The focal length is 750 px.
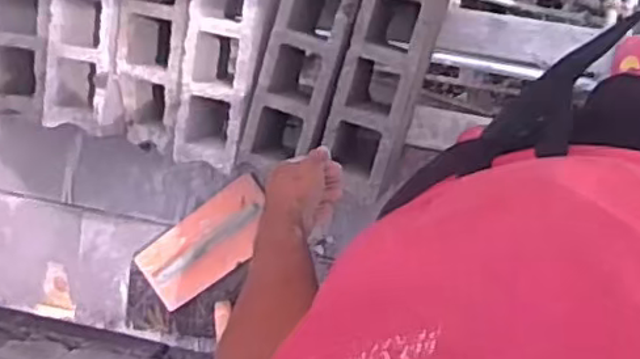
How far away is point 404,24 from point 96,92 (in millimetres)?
622

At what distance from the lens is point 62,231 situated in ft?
5.775

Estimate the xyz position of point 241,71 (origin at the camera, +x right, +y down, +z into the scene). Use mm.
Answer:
(-143, -199, 1404)

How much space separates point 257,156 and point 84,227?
55.1 centimetres

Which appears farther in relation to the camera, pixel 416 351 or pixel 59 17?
pixel 59 17

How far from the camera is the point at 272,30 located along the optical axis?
138.0 cm

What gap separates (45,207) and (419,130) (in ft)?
2.910

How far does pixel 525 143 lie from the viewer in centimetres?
66.4

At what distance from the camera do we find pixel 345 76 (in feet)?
4.448

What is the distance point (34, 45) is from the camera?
4.926ft

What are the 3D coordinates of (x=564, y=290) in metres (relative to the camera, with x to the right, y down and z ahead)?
(0.105, 0.048, 0.314)

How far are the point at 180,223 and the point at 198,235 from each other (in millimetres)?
49

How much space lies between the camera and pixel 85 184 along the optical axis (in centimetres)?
174.8

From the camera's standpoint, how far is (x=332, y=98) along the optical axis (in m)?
1.375

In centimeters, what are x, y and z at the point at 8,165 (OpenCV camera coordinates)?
(-71.5, -3.0, 175.8)

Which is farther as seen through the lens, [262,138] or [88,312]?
[88,312]

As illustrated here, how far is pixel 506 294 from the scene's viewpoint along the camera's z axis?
0.333 meters

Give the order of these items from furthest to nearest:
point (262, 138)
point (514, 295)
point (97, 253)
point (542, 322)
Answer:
1. point (97, 253)
2. point (262, 138)
3. point (514, 295)
4. point (542, 322)

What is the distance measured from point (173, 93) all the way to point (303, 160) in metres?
0.674

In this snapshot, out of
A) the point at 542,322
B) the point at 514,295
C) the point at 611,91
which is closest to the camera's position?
the point at 542,322

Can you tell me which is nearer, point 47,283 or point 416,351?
point 416,351

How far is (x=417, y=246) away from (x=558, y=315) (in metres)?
0.141

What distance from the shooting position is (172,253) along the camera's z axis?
1.681m
